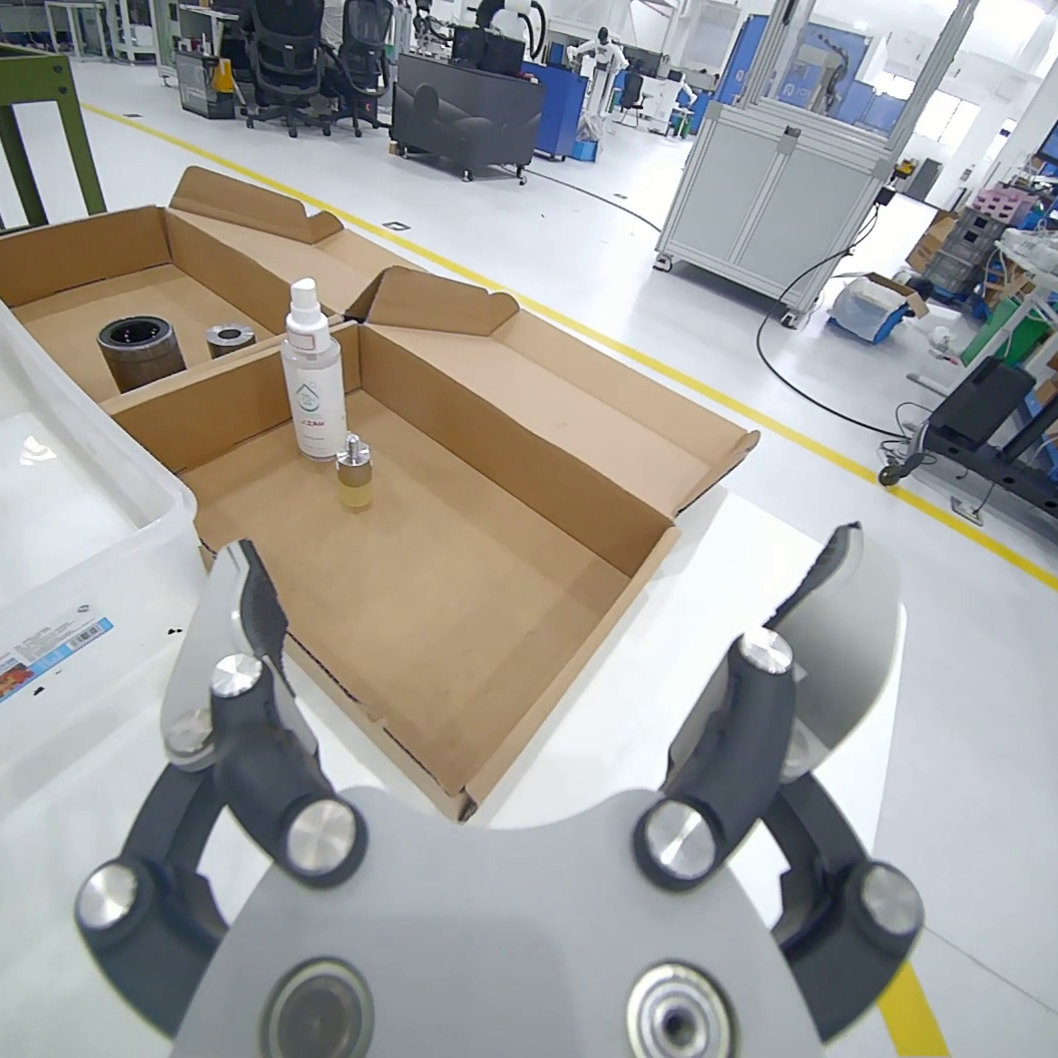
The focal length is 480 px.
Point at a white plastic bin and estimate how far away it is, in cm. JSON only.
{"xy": [69, 615], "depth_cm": 20.9}
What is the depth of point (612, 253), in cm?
293.6
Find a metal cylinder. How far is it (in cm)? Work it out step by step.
Pixel: (140, 347)
Edge pixels: (106, 361), (174, 335)
Span in pixels = √((174 − 106)² + (361 − 335)²) = 73 px
Actual span ≈ 5.1 cm
Depth = focal length × actual span / span in pixels = 480 × 5.1 / 73 = 33.5 cm
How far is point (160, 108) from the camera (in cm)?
332.8
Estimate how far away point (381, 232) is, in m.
2.356
